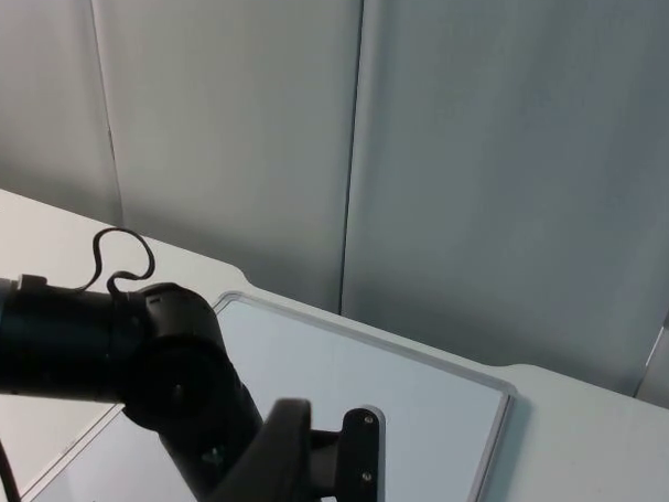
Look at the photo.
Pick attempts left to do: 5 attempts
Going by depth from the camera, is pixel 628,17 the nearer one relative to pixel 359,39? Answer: yes
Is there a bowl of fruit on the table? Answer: No, there isn't.
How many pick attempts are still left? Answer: 5 attempts
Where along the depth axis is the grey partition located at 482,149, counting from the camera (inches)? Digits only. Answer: 29.1
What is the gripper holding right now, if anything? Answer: The gripper doesn't appear to be holding anything.
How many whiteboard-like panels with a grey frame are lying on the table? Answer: One
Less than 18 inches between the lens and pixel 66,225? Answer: no
